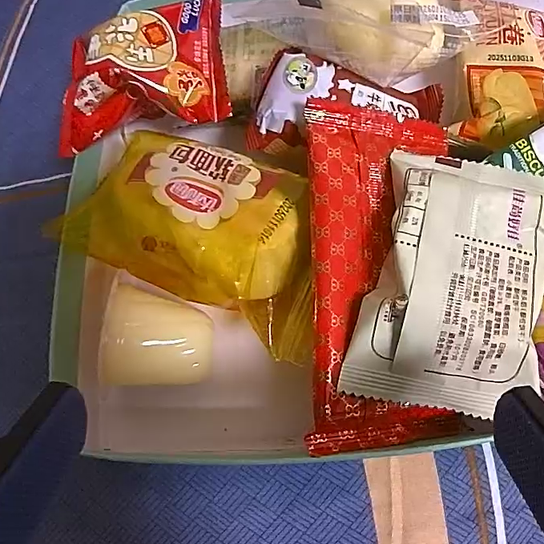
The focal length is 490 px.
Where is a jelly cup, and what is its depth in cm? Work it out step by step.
Location: (153, 334)
Endpoints: (101, 328), (213, 340)
Apparent size = sqrt((213 - 101)**2 + (340 - 328)**2) = 113 px
Physical size ~ 4.0 cm
Depth = focal length * physical size / apparent size = 490 * 4.0 / 113 = 17.3 cm
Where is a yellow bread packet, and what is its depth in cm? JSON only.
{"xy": [196, 230], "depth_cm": 16.4}
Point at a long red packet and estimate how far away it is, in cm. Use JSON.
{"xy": [357, 271], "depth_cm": 15.8}
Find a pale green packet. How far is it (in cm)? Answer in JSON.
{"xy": [461, 280], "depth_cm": 14.0}
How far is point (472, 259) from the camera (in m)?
0.143
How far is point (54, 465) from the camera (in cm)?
8.5
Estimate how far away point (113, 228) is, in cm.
17.5
